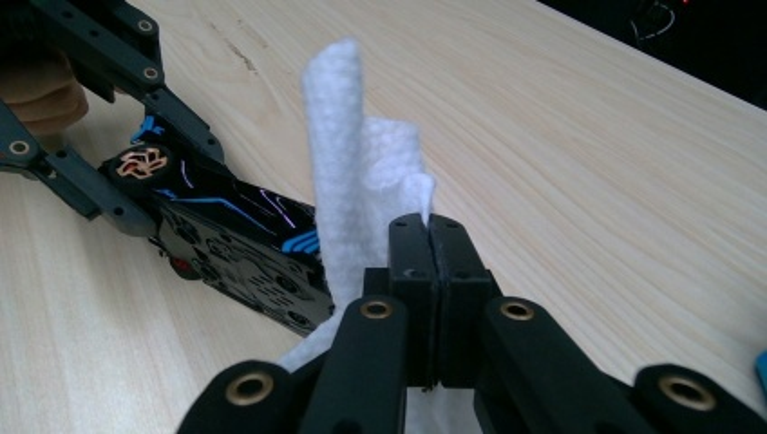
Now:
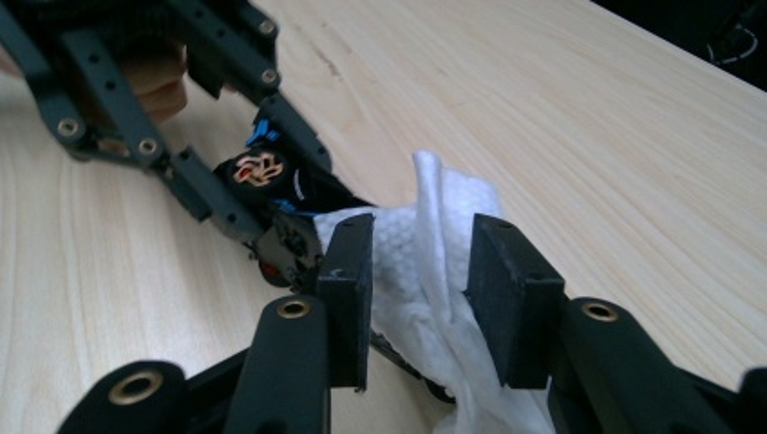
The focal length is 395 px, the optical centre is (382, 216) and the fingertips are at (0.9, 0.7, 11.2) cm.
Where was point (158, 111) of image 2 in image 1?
[55, 117]
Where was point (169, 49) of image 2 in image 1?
[51, 54]
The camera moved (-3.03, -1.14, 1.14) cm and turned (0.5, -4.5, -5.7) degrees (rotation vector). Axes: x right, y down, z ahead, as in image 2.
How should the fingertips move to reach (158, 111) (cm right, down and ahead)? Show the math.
Match in image 1: (55, 117)
Lens distortion: small
With the camera's turn undone = (55, 117) rotated by (-0.5, 4.5, 5.7) degrees = (115, 98)
Disparity in x = 115 - 158 = -43 px
Pixels from centre = 115 - 382 = -267 px
Depth = (focal length * move right - pixels from centre * move ahead) / disparity = (395 * (-3.03) - (-267) * 1.14) / (-43) = (-1196.85 - (-304.38)) / (-43) = -892.47 / (-43) = 20.8 cm
Right of the camera: about -12.0 cm
Down from the camera: about -5.6 cm
From the fingertips = (right, down, depth) - fingertips = (-12.0, -5.6, 20.8) - (0.9, 0.7, 11.2) = (-12.9, -6.3, 9.6) cm
If I closed now, would that point be between the fingertips? no
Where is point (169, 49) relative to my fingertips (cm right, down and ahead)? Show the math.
Match in image 1: (51, 54)
Lens distortion: small
With the camera's turn undone = (51, 54) rotated by (-0.5, 4.5, 5.7) degrees = (118, 39)
Disparity in x = 118 - 169 = -51 px
Pixels from centre = 118 - 382 = -264 px
Depth = (focal length * move right - pixels from centre * move ahead) / disparity = (395 * (-3.03) - (-264) * 1.14) / (-51) = (-1196.85 - (-300.96)) / (-51) = -895.89 / (-51) = 17.6 cm
Right of the camera = (x - centre x) * depth / focal length = (169 - 382) * 17.6 / 395 = -9.5 cm
Down from the camera = (y - centre y) * depth / focal length = (49 - 216) * 17.6 / 395 = -7.4 cm
From the fingertips = (right, down, depth) - fingertips = (-9.5, -7.4, 17.6) - (0.9, 0.7, 11.2) = (-10.4, -8.1, 6.4) cm
If I closed now, would that point be between the fingertips? no
